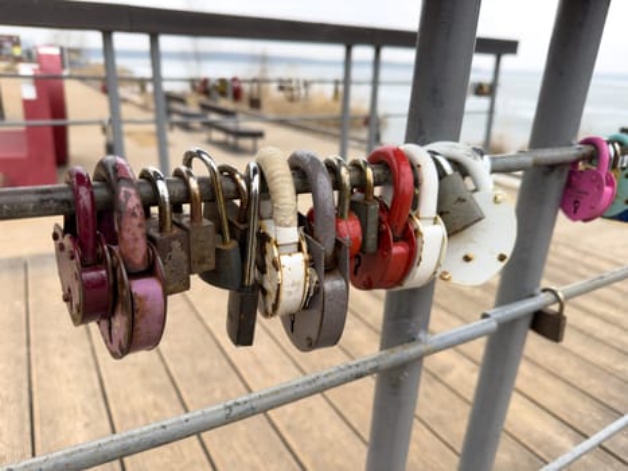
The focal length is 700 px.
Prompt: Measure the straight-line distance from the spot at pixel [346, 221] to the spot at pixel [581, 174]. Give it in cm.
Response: 26.6 centimeters.

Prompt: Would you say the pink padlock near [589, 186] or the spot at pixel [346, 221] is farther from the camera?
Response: The pink padlock near [589, 186].

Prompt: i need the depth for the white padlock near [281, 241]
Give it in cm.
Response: 39.9 centimeters.

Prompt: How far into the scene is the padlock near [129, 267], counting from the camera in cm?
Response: 36.8 centimeters.

